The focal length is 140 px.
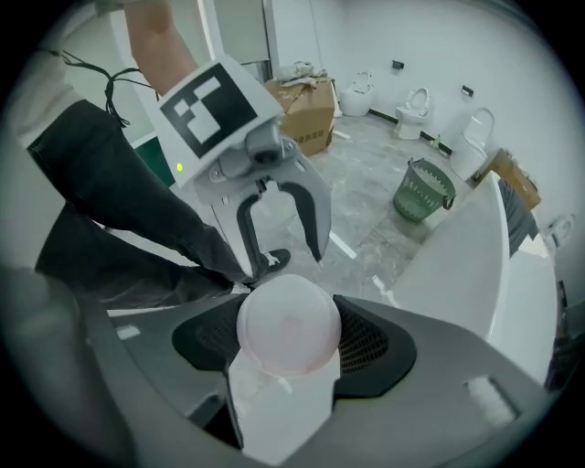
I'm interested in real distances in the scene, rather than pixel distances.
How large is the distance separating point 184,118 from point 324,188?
0.451 feet

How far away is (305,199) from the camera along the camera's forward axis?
0.473ft

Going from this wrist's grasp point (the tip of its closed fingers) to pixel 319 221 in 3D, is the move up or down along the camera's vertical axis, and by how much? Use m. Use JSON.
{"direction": "up", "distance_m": 0.059}

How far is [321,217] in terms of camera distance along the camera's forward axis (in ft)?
0.46

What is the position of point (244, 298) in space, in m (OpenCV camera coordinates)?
(-0.032, 0.046, 0.082)

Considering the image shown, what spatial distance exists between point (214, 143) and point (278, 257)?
0.62m

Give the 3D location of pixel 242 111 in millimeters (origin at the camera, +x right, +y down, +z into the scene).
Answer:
(-38, -87, 81)

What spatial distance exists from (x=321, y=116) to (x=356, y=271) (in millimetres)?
1115

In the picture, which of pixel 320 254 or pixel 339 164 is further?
pixel 339 164

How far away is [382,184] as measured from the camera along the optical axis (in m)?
0.96

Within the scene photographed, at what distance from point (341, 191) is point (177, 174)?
98.4 centimetres

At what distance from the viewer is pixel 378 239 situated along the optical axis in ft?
2.40

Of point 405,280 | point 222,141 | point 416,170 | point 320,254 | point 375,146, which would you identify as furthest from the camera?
point 375,146

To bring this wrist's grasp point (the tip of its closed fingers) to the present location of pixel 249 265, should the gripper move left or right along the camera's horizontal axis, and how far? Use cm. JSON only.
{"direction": "left", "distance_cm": 3.9}

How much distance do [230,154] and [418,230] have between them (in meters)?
1.08

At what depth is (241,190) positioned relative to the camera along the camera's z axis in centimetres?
12.5

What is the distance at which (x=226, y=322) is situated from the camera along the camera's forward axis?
62 millimetres

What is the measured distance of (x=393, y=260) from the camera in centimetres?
65.7

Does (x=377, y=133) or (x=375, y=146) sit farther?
(x=377, y=133)

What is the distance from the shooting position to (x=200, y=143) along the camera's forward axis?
0.08 metres

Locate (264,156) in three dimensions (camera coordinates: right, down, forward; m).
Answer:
(-0.024, -0.058, 0.105)

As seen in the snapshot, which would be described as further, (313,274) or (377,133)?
(377,133)

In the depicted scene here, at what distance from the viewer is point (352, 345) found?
6.0 centimetres

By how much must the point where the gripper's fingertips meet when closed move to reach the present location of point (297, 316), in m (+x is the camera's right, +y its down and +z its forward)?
(0.009, -0.006, -0.041)

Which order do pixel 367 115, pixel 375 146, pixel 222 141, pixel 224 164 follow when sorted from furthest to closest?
pixel 367 115
pixel 375 146
pixel 224 164
pixel 222 141

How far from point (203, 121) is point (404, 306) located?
2.949 feet

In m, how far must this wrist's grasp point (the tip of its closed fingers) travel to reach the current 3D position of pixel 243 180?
0.11
